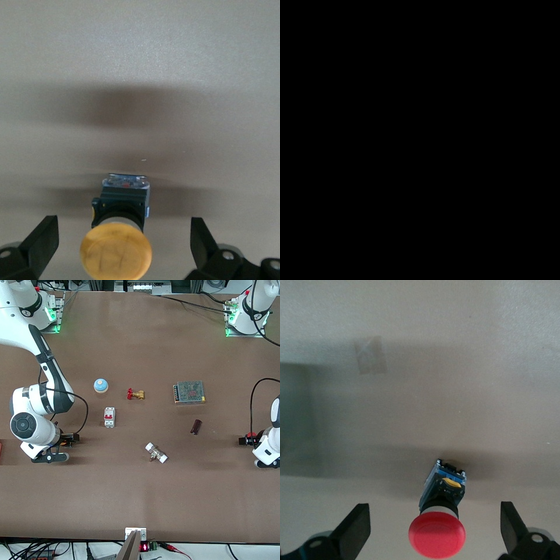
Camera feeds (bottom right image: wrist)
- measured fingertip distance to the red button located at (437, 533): 2.0 cm
